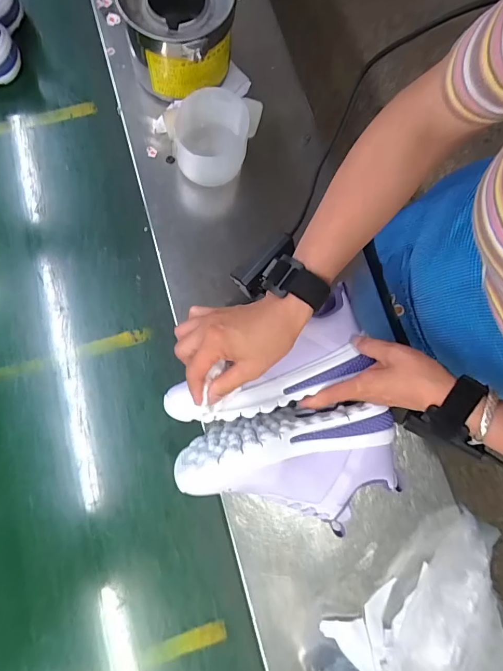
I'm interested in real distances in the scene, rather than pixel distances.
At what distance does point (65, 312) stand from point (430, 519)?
52.4 cm

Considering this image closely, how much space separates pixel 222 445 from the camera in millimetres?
404

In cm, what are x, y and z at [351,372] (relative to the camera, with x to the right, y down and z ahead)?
(10.4, 3.5, 42.2)

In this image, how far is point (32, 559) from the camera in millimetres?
470

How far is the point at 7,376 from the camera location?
0.47 meters

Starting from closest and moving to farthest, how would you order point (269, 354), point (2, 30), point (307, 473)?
point (269, 354)
point (307, 473)
point (2, 30)

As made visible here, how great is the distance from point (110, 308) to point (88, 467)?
0.643ft

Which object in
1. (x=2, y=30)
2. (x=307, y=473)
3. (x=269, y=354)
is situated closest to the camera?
(x=269, y=354)

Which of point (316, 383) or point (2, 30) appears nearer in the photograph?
point (316, 383)

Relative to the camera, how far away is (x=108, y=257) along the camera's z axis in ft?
1.65

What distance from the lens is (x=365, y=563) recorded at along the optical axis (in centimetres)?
49.0

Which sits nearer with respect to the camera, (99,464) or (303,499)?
(303,499)

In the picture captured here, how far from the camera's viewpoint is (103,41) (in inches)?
19.44

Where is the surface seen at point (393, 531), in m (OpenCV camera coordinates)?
(0.166, 0.227, 0.505)

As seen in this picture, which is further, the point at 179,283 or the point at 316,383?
the point at 179,283

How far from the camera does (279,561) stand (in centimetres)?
47.1

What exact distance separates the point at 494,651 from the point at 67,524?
0.49m

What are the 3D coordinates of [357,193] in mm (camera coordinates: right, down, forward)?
(89, -122, 317)

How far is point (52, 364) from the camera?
48.3 cm

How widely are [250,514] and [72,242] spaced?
0.41 meters

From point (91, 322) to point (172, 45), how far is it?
352mm

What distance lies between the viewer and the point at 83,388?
1.591 ft

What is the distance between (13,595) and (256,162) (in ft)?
1.99
